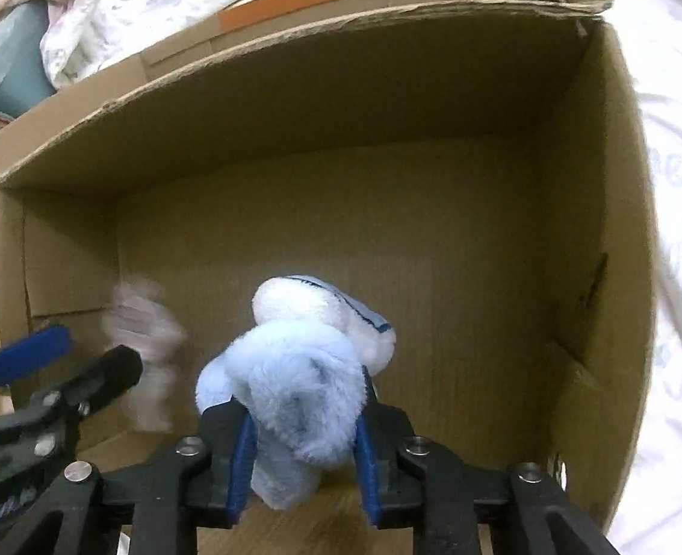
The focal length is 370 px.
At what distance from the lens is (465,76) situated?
103 millimetres

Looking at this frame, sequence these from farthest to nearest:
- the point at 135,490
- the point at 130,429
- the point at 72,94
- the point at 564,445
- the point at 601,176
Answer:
the point at 130,429 > the point at 72,94 > the point at 564,445 > the point at 601,176 > the point at 135,490

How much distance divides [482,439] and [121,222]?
272mm

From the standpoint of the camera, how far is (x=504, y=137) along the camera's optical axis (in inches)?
6.21

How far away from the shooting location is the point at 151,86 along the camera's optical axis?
0.097 metres

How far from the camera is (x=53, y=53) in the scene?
35.6 cm

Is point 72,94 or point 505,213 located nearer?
point 505,213

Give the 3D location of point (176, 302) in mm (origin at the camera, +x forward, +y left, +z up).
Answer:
(222, 106, -16)

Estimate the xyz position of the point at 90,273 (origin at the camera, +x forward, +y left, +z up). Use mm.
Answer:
(212, 171, 4)

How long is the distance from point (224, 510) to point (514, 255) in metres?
0.159

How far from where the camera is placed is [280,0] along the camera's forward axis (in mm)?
214

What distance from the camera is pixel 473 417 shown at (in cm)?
17.0

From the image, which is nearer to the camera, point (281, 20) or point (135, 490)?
point (135, 490)

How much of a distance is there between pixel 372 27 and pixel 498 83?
0.171ft

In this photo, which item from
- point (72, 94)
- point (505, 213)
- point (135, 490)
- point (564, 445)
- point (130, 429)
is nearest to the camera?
point (135, 490)

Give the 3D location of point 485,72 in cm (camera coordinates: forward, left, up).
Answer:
(9.8, -4.7, 6.4)

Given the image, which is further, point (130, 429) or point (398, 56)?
point (130, 429)

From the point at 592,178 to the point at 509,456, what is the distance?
0.142m

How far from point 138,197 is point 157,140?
0.355ft

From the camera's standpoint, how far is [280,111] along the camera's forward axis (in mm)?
131

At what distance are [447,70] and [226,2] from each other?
1.581 ft

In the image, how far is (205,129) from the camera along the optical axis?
13.8 centimetres

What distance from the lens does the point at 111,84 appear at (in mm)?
227
